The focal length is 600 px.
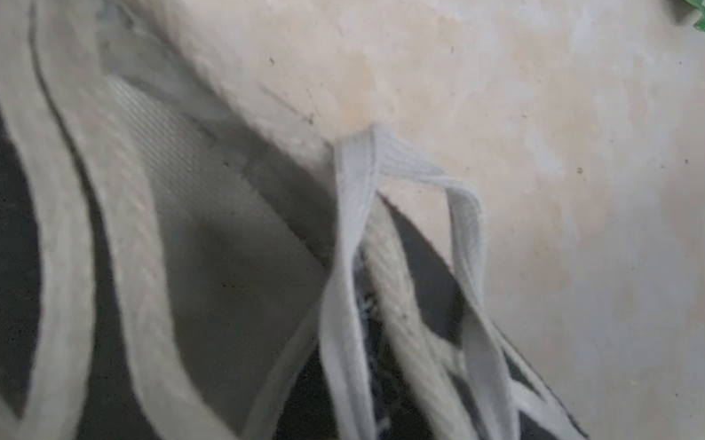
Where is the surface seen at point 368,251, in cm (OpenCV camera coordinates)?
(0.2, 0.5, 10.4)

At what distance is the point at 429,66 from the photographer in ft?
0.703

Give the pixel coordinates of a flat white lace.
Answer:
(354, 301)

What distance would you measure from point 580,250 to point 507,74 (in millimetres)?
70

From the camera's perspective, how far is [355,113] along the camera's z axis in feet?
0.631

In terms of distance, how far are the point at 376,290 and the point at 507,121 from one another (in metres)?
0.147

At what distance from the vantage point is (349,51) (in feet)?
0.637

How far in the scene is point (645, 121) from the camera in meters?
0.285

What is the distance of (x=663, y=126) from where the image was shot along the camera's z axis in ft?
0.959

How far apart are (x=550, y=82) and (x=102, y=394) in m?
0.215

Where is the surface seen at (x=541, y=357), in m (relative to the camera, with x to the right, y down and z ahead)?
(0.066, 0.046, 0.223)

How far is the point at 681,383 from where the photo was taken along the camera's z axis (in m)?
0.270

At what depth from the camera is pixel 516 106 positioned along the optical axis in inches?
9.33

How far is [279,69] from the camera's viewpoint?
0.178 m
